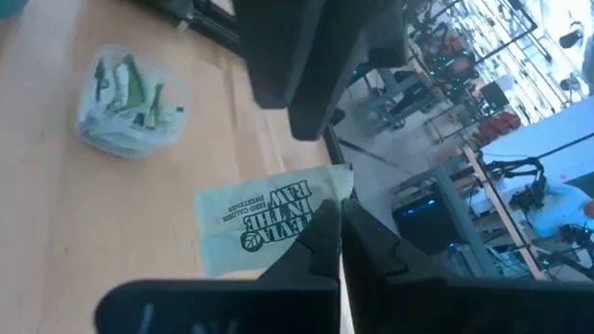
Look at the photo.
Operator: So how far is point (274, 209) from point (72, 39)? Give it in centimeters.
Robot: About 33.3 cm apart.
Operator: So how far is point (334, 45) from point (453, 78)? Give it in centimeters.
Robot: About 400.8 cm apart.
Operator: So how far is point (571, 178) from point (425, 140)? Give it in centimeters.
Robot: About 141.5 cm apart.
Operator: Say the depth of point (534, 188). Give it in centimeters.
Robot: That's 300.4 cm.
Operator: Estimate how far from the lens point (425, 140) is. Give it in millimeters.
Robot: Roughly 3740 mm.
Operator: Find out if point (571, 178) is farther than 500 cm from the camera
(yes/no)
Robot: No.
